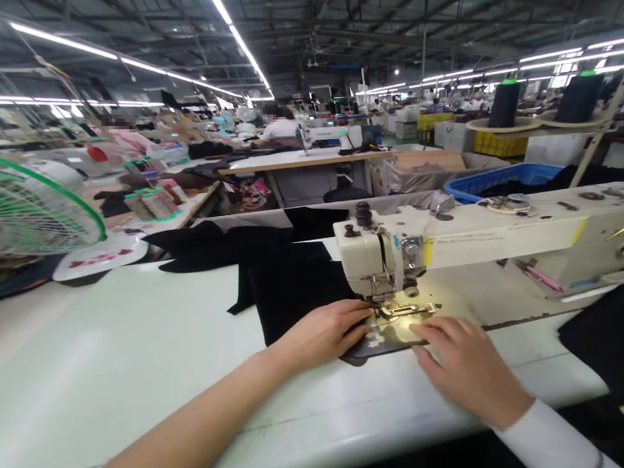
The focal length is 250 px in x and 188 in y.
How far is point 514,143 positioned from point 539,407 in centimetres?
494.8

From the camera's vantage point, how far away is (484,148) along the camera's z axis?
4143 millimetres

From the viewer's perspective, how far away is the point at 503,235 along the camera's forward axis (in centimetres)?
25.2

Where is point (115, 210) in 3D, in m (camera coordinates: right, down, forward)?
(-0.861, -0.139, 1.455)

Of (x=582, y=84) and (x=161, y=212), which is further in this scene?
(x=161, y=212)

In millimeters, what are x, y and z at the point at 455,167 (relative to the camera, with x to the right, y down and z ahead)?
(945, -592, 1529)

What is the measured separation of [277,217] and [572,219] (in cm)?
98.5

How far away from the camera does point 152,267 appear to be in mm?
686

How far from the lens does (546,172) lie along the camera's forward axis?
111.6 cm

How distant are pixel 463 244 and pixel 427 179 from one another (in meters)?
1.194

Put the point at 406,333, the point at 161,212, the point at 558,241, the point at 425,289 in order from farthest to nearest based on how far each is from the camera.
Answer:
the point at 161,212
the point at 425,289
the point at 406,333
the point at 558,241

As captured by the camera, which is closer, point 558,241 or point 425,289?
point 558,241

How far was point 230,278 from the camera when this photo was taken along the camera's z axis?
22.70 inches

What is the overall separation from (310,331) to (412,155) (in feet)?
5.682

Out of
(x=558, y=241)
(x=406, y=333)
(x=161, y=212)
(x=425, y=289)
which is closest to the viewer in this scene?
(x=558, y=241)

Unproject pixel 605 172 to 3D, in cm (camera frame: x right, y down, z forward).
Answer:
(126.6, -36.5, 82.8)

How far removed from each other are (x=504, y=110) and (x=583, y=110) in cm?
16.1

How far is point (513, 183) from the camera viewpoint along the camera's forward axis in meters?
1.192

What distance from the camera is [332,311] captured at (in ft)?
1.188

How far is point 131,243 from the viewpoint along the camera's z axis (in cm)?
92.8

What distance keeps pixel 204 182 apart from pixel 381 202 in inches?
39.16

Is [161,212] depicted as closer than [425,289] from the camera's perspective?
No

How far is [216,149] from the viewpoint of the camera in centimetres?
277.4
